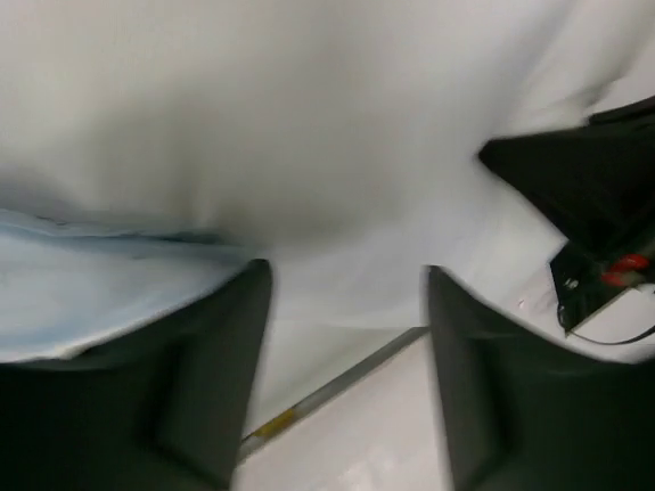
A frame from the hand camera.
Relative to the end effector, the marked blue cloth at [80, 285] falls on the left.
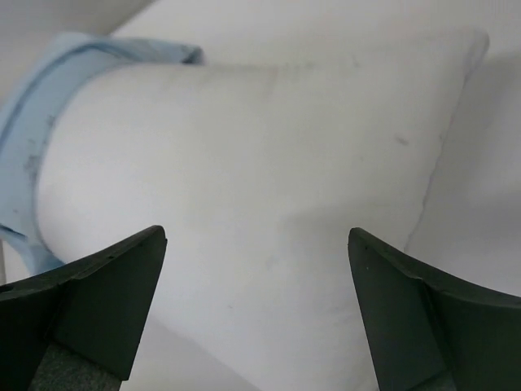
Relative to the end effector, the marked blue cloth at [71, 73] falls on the left.
